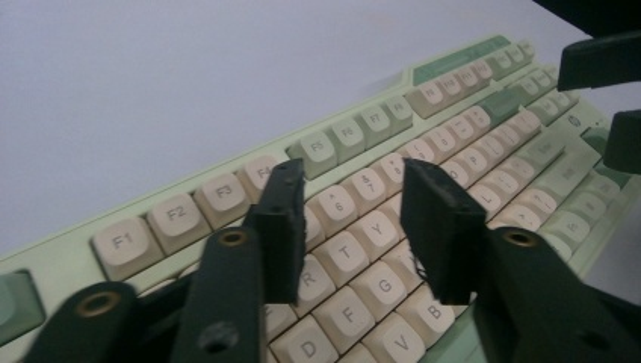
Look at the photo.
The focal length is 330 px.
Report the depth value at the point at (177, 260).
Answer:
0.116m
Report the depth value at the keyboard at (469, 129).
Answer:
0.183m
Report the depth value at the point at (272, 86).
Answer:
0.224m
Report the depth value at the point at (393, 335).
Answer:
0.115m
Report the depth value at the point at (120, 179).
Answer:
0.162m
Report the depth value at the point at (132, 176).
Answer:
0.164m
